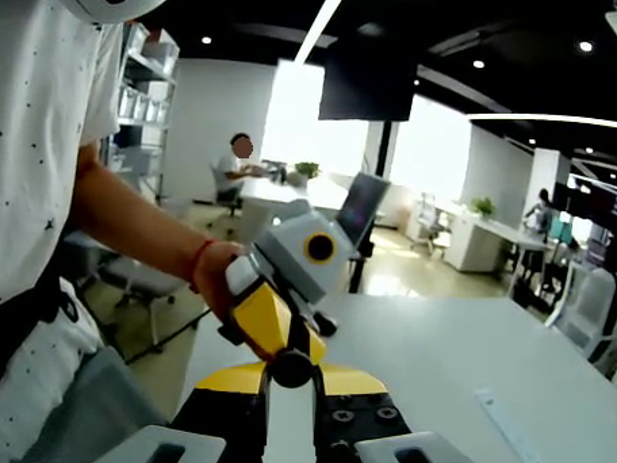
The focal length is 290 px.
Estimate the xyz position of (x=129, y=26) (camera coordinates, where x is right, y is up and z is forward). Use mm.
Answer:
(-1164, 1384, 1268)

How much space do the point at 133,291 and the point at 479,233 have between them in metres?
4.03

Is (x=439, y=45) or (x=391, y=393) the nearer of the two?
(x=391, y=393)

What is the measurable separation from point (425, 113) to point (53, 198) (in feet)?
17.84

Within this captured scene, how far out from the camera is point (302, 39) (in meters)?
3.24

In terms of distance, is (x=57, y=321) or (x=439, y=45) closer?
(x=57, y=321)

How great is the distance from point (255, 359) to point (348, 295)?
40.5cm

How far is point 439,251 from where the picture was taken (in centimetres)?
446.0

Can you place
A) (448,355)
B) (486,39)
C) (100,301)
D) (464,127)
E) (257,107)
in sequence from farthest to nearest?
1. (464,127)
2. (257,107)
3. (486,39)
4. (100,301)
5. (448,355)

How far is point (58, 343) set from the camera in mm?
165

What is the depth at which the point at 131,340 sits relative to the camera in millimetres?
1300

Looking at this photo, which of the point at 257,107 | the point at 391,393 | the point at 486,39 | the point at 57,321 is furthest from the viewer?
the point at 257,107

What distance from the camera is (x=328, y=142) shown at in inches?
169.27

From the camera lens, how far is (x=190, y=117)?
379.7cm

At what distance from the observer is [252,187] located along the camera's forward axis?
251.7 centimetres

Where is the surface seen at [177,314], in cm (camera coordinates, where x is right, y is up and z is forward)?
(-82.9, -54.0, 165.4)

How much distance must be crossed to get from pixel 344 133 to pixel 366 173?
11.605ft

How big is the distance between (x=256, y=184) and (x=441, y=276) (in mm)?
2528

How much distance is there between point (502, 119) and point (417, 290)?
4.41 metres

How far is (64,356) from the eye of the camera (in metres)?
0.17

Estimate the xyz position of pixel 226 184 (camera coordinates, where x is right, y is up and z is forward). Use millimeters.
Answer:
(-931, 535, 3163)

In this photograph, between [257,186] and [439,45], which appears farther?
[439,45]

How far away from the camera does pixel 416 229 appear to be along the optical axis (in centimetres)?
455.4
